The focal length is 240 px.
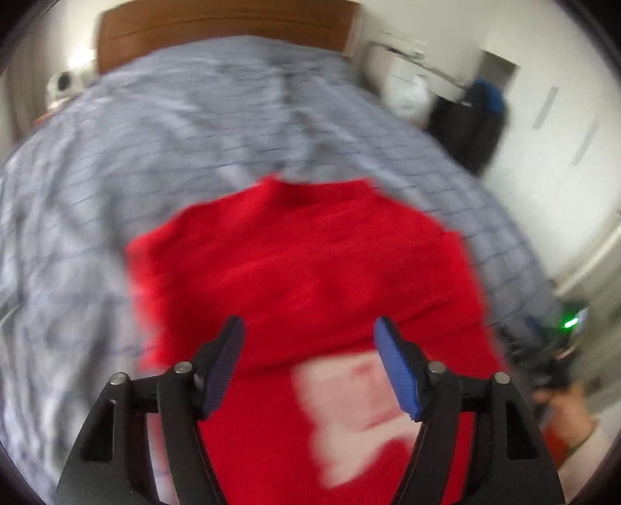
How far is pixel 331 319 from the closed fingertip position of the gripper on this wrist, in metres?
0.066

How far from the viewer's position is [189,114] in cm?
42.8

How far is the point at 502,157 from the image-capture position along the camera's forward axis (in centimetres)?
138.7

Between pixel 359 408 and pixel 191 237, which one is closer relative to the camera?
pixel 359 408

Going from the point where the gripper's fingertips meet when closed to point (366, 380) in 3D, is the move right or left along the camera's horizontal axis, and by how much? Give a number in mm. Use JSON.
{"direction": "right", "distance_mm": 46}

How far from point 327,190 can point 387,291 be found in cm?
15.9

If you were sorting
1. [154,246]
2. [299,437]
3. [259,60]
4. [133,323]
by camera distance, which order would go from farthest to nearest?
[259,60] > [154,246] > [133,323] > [299,437]

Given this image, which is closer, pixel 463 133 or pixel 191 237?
pixel 191 237

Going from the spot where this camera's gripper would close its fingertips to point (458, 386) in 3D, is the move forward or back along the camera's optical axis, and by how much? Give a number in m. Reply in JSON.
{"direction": "back", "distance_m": 0.074}

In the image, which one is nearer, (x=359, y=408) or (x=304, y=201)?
(x=359, y=408)

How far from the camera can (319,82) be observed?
0.816 metres

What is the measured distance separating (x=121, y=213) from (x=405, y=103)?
1.589 m

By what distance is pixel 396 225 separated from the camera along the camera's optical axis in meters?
0.296

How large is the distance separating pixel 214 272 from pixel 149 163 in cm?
24.8

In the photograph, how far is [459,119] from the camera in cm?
123.3

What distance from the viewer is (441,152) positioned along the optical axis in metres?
0.486

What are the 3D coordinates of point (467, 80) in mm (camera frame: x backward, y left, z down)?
(-1120, -1184, -1330)

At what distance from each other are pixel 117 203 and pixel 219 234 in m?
0.165

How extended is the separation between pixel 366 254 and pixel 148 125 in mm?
521

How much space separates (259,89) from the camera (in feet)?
2.066

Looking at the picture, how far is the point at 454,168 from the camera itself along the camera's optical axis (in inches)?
17.68

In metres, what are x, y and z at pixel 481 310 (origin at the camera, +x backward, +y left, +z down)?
(-0.230, -0.209, 0.063)

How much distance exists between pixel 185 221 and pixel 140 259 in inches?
2.50

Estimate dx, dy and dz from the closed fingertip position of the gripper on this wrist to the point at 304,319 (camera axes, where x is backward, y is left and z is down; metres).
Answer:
(-0.059, 0.003, 0.014)

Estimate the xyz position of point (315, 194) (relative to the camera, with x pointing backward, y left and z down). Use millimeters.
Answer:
(-300, -9, -81)

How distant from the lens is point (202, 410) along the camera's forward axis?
56mm

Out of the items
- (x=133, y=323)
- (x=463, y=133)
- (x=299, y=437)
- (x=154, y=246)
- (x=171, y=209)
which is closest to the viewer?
(x=299, y=437)
